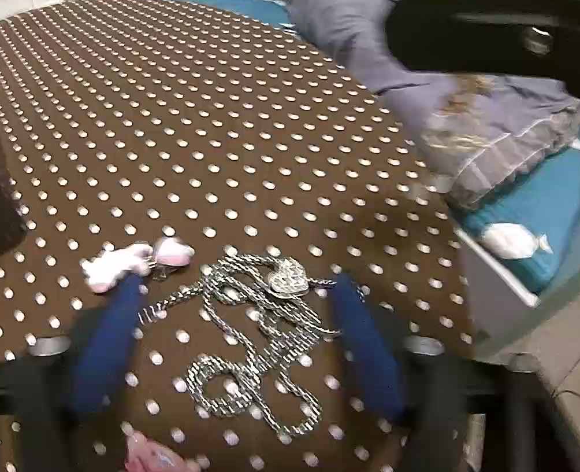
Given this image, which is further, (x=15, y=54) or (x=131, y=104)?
(x=15, y=54)

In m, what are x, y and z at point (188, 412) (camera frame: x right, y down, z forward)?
(-0.030, 0.056, 0.099)

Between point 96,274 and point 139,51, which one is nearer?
point 96,274

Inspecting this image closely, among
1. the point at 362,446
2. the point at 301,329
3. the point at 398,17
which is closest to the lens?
the point at 398,17

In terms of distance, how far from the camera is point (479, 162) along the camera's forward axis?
18.71 inches

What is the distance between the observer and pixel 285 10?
3.110 feet

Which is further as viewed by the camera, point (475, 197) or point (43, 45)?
point (475, 197)

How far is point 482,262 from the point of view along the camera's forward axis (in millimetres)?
518

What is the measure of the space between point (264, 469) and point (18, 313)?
0.105m

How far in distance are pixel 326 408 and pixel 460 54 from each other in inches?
4.13

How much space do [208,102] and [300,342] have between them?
0.456ft

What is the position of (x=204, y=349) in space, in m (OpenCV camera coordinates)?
(-0.027, 0.038, 0.112)

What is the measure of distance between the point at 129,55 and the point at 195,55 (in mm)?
49

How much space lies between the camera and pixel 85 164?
0.150 m

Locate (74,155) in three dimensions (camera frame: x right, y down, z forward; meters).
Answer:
(-0.108, -0.039, 0.154)

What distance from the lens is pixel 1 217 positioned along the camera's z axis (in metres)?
0.107

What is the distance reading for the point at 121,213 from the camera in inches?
5.42

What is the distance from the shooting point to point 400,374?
77mm

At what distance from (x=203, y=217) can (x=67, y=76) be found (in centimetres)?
15.9

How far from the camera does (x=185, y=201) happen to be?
0.476 feet

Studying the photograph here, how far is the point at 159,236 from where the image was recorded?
0.134 metres

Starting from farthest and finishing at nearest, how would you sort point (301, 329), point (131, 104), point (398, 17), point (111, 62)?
point (111, 62), point (131, 104), point (301, 329), point (398, 17)

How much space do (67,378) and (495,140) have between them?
0.594 metres
